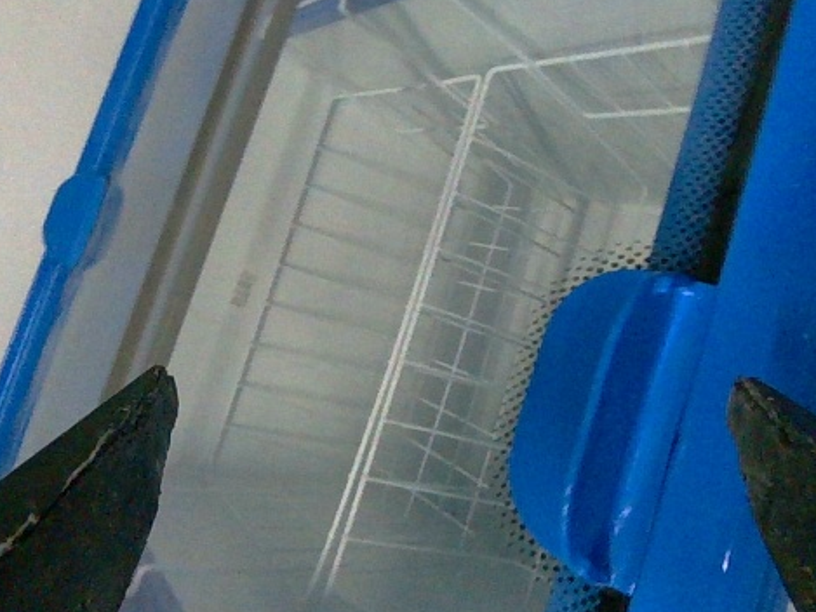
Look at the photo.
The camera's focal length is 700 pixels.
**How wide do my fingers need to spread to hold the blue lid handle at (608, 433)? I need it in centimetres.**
3.6 cm

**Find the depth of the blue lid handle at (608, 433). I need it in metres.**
0.162 m

